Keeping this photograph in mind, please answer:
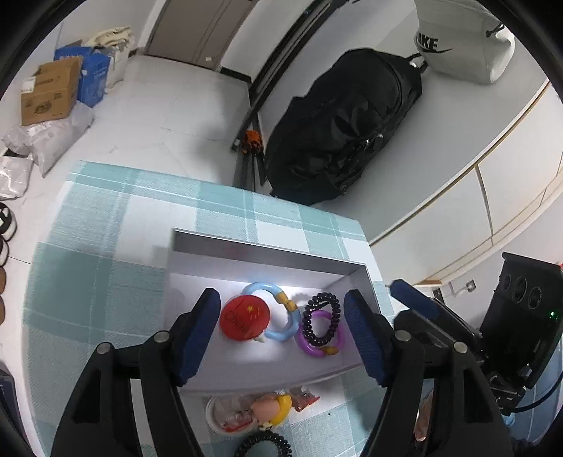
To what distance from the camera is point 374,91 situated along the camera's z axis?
0.302 metres

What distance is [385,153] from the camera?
17.05 inches

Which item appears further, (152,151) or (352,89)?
(152,151)

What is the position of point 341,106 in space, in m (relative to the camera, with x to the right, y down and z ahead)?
(0.118, -0.258, 0.350)

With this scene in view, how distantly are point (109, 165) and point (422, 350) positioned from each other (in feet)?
0.971

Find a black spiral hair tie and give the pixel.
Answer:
(322,318)

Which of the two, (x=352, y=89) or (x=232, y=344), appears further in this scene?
(x=352, y=89)

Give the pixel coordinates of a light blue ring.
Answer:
(277, 335)

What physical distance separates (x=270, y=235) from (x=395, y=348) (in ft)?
0.662

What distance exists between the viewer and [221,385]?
0.134 meters

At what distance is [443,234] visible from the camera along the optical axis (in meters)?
0.511

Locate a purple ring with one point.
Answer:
(310, 349)

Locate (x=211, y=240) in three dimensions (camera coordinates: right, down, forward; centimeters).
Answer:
(-4.6, 0.0, 13.8)

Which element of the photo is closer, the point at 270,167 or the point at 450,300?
the point at 270,167

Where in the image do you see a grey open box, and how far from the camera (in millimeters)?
(267, 248), 158 millimeters

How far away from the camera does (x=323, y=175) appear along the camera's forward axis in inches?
17.65

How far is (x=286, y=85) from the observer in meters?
0.935

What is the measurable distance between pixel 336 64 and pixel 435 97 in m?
0.240

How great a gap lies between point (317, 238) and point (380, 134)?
266 mm

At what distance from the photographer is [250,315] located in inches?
6.21

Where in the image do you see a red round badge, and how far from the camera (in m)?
(245,318), 0.157 m

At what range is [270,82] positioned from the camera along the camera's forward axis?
73.5 cm

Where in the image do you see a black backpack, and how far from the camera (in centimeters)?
(338, 130), 37.5 centimeters
